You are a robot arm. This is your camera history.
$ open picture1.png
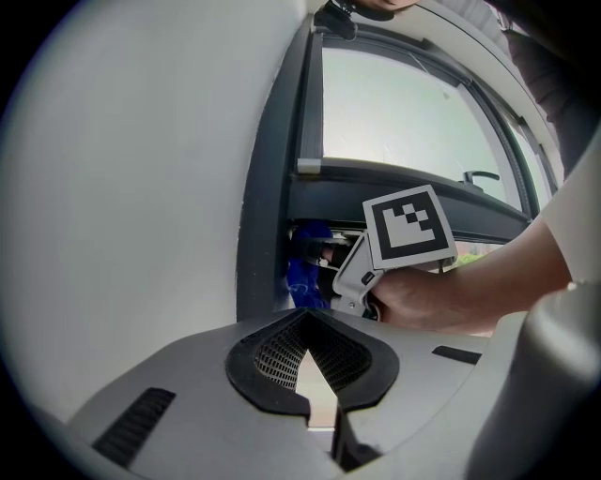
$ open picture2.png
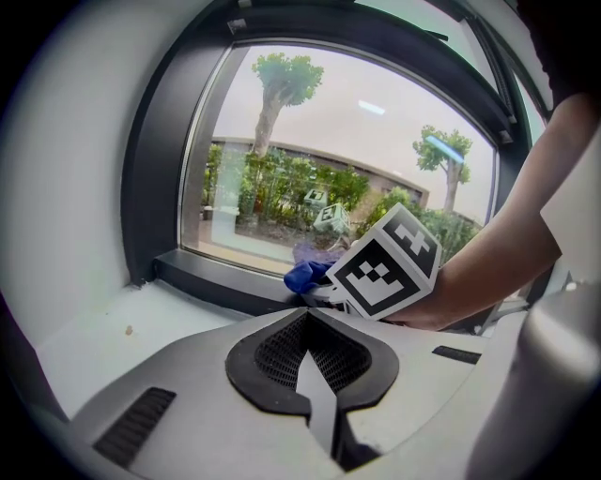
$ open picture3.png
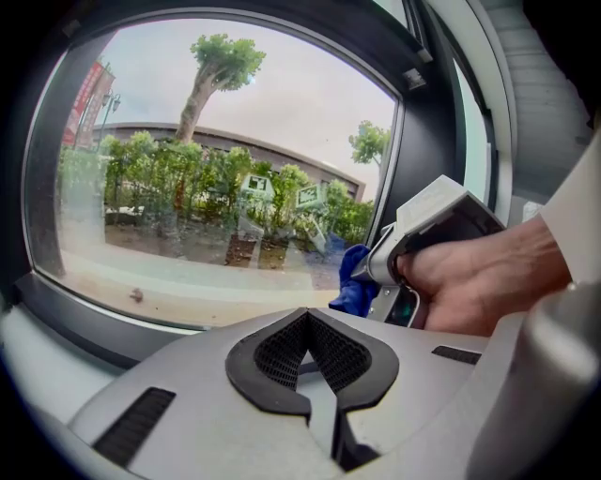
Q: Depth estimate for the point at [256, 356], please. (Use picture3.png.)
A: ~0.051 m
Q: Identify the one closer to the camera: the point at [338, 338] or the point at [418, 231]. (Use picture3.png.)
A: the point at [338, 338]
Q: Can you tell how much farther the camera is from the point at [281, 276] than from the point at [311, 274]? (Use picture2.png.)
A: ~0.080 m
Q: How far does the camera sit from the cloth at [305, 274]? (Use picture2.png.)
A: ~0.217 m
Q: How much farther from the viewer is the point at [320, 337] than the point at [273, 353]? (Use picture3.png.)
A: ~0.022 m
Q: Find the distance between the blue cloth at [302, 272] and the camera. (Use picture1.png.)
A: ~0.194 m
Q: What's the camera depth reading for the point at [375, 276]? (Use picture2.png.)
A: ~0.099 m
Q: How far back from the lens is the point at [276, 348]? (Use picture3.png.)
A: ~0.066 m
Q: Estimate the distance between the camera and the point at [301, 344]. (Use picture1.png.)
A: ~0.093 m
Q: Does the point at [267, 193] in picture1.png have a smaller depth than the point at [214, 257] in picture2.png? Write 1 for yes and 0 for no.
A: 1
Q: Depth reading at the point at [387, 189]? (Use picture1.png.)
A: ~0.191 m
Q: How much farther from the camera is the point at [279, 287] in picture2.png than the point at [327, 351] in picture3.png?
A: 0.188 m
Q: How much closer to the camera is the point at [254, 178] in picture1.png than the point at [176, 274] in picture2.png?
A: 0.071 m
